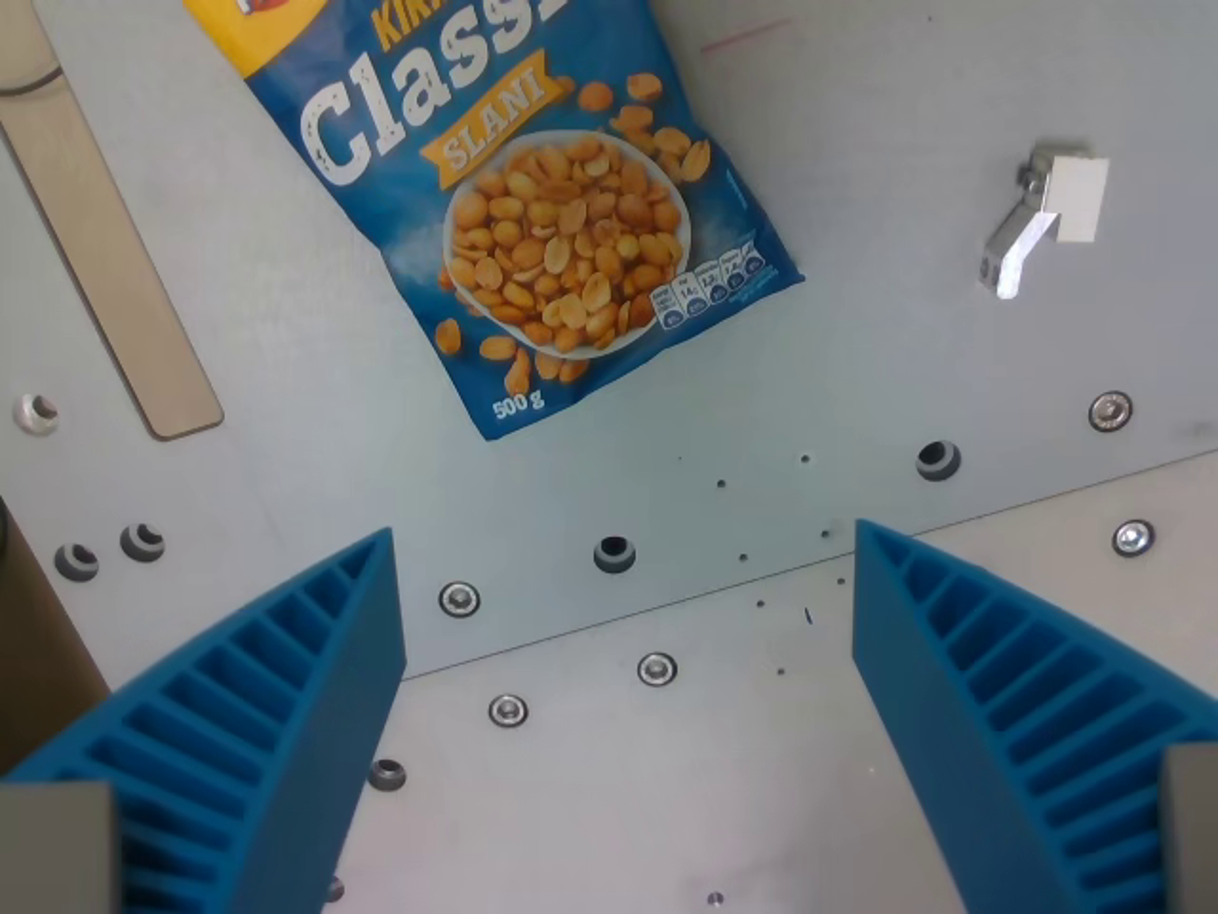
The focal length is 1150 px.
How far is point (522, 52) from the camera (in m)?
0.390
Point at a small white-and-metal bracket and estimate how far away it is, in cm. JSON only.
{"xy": [1043, 210], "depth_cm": 43.4}
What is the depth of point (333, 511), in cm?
49.5
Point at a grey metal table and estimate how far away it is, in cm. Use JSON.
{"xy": [893, 324], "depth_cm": 46.6}
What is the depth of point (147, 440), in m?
0.479
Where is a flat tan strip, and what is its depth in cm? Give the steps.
Location: (103, 246)
Opposite edges: (53, 238), (124, 205)
Size in the image = √((124 − 53)² + (238 − 205)²) = 78 px
Real size ≈ 3.1 cm
Depth = focal length × real size / size in the image = 1150 × 3.1 / 78 = 45.7 cm
